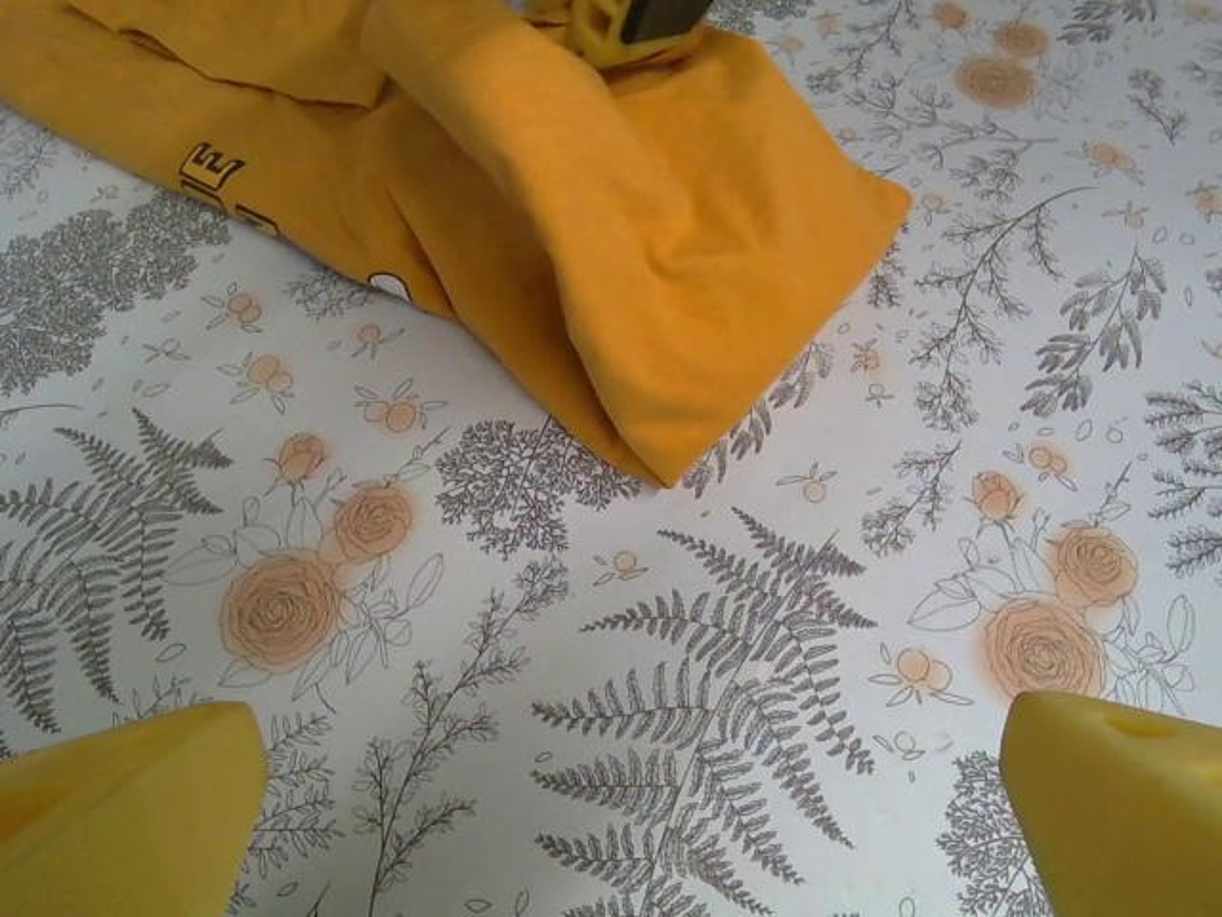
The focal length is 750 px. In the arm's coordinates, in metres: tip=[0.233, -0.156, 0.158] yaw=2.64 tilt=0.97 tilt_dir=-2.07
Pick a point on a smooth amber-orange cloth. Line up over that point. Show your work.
Smooth amber-orange cloth: at (642, 234)
Where the gripper would land: (633, 816)
Gap right in the image: about 0.007 m
Gap up in the image: about 0.159 m
Image right, in the arm's axes = (cos(yaw), sin(yaw)) = (cos(2.64), sin(2.64)) = (-0.877, 0.481)
Image up, in the arm's axes = (-sin(yaw), cos(yaw)) = (-0.481, -0.877)
Move = gap right * image right + gap up * image up = 0.007 * (-0.877, 0.481) + 0.159 * (-0.481, -0.877) = (-0.083, -0.136) m
Goal = tip + move = (0.233, -0.156) + (-0.083, -0.136) = (0.150, -0.292) m
Distance to move = sqrt((-0.083)^2 + (-0.136)^2) = 0.159 m
Lined up already (within 0.02 m)? 0.159 >= 0.02, so no
